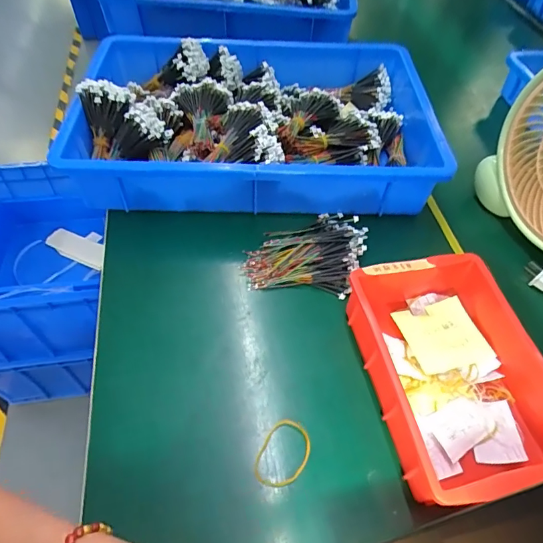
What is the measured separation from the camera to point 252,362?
1.300 feet

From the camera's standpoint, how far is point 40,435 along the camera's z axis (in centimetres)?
106.5

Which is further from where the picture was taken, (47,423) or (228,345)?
(47,423)

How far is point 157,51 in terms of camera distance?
2.092 ft

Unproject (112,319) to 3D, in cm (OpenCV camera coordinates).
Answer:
(-15.3, 4.7, 40.2)

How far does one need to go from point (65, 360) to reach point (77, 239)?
31.4 centimetres

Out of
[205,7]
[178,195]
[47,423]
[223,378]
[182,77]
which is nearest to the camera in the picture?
[223,378]

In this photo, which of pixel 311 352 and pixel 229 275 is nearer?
pixel 311 352

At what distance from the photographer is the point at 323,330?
419mm

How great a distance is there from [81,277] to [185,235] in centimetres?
52.2

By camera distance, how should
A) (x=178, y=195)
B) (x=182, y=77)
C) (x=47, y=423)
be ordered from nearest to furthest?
(x=178, y=195), (x=182, y=77), (x=47, y=423)

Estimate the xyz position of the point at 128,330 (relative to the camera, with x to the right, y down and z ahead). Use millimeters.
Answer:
(-137, 56, 400)

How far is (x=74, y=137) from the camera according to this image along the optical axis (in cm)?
49.2

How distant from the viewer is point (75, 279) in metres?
0.908

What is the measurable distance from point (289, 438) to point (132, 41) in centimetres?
59.1

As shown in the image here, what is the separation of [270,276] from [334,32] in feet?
1.704

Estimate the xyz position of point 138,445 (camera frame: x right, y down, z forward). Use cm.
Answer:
(-10.8, 14.1, 33.9)

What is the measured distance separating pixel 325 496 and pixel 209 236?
0.297m

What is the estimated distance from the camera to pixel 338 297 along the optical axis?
448mm

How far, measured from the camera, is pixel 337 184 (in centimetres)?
48.2

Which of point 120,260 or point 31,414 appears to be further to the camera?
point 31,414

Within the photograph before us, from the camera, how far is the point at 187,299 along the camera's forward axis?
43.3cm

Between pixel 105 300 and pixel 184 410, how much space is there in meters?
0.138
